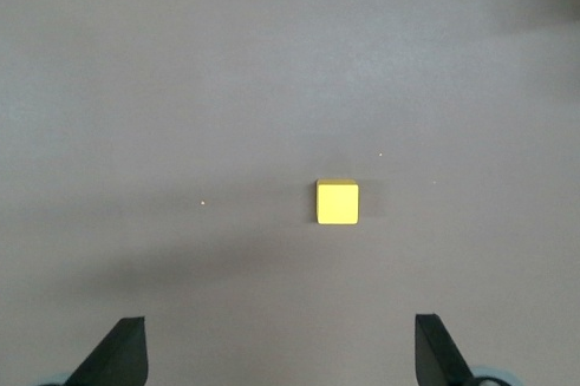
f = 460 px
State whether the yellow block appears left or right of the gripper.

right

How far does the camera sit from the yellow block?

57.5 centimeters

